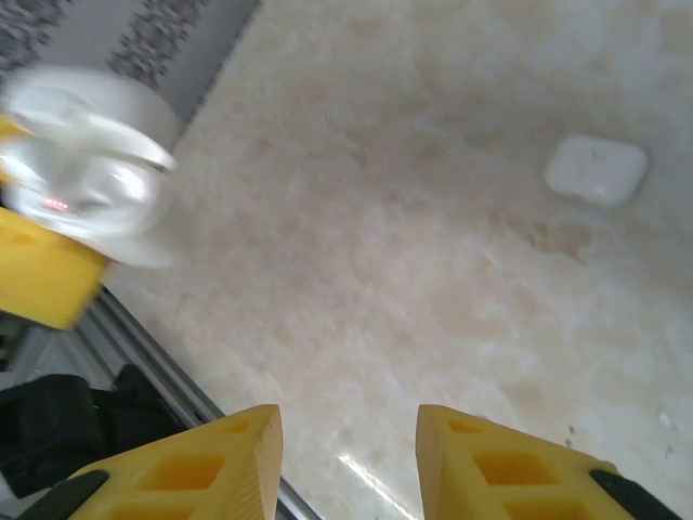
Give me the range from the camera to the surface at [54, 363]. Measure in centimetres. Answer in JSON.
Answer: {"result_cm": 59.5}
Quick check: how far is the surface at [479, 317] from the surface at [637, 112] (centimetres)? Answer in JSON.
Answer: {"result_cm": 19.0}
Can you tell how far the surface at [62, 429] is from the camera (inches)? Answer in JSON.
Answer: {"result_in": 13.2}
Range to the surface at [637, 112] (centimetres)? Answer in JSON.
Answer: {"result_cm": 30.9}
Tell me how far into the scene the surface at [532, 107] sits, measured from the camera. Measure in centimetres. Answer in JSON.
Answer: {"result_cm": 35.1}
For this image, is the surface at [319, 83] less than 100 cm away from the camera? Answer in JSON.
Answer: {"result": true}
